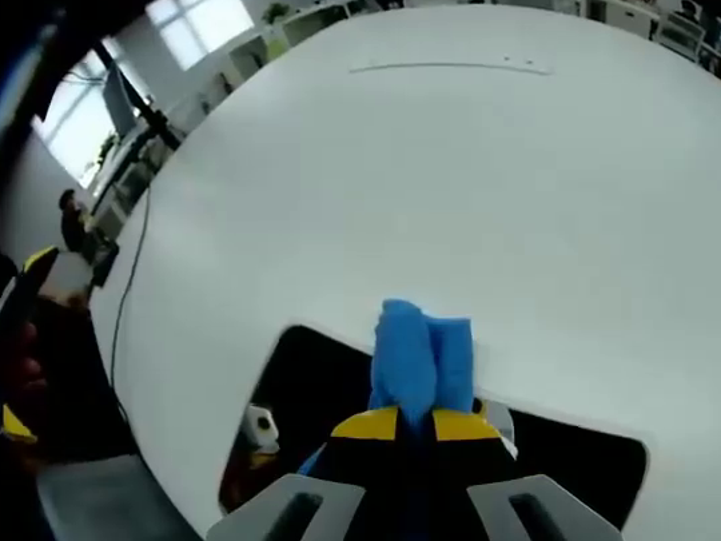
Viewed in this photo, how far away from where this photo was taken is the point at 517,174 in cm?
17.1

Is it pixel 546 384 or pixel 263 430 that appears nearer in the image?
pixel 546 384

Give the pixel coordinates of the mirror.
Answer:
(299,404)

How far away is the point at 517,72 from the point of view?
0.799 ft

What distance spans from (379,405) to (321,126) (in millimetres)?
296

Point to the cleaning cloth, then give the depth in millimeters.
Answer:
(419, 350), 106 millimeters

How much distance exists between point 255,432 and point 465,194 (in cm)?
20.7

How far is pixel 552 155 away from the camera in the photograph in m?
0.169

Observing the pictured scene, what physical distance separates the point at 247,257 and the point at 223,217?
8.5cm

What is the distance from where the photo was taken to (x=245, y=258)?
0.226m

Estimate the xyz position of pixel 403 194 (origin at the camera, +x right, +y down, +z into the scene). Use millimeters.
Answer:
(30, -55, 196)

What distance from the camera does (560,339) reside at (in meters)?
0.114

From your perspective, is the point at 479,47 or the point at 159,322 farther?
the point at 479,47

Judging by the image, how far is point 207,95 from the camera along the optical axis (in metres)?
3.438

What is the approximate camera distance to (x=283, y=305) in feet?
0.612

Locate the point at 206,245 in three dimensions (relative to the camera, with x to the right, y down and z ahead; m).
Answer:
(-0.162, -0.027, 0.262)

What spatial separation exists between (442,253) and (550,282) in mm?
66

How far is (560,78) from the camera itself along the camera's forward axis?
219 mm
